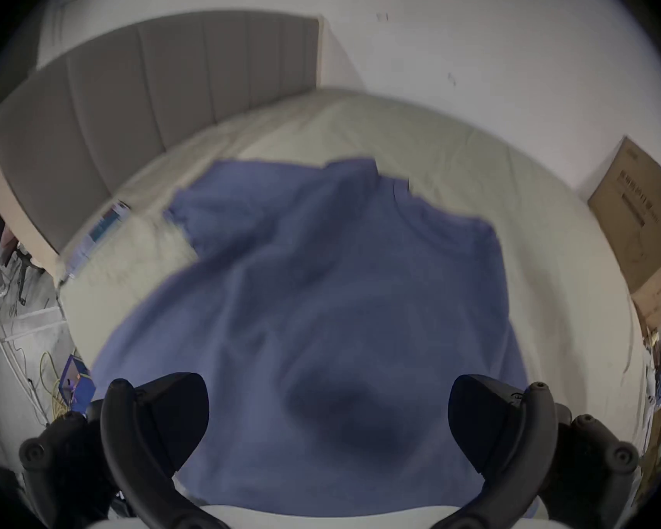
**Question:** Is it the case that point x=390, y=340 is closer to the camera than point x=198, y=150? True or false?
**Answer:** True.

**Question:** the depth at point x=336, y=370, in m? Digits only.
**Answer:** 0.144

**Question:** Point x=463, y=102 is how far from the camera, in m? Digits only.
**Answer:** 0.655

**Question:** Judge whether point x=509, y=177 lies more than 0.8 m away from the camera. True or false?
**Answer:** False.

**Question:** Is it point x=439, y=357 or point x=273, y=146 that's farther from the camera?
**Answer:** point x=273, y=146

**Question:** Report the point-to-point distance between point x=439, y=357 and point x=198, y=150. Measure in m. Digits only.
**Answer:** 0.518

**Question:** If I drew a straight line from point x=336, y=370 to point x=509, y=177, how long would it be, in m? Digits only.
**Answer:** 0.595

